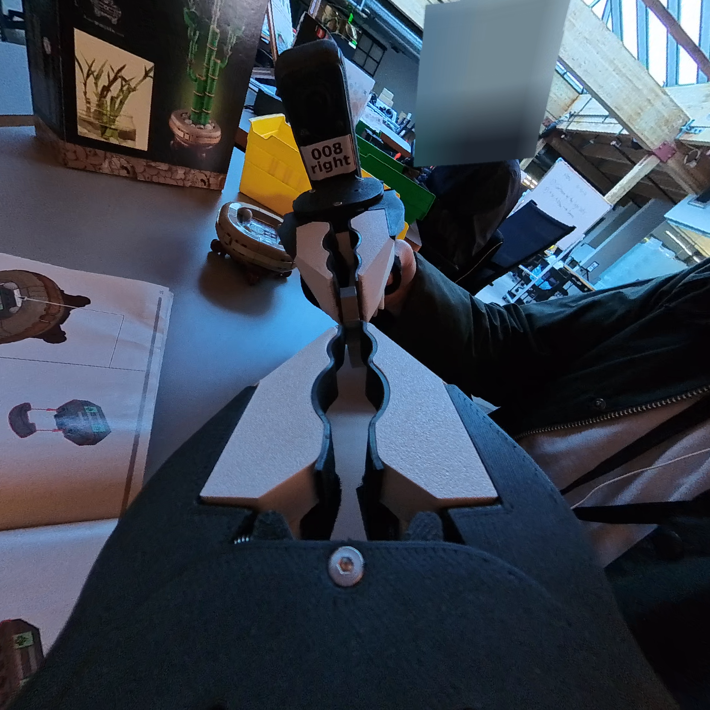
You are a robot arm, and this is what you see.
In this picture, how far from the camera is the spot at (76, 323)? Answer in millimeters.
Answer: 213 mm
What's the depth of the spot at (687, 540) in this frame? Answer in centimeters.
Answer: 21.7 cm
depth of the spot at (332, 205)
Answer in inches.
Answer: 8.8 in
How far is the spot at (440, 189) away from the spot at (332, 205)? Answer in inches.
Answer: 38.8 in
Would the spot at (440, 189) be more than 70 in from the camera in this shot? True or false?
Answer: false
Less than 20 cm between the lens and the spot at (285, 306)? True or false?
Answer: false
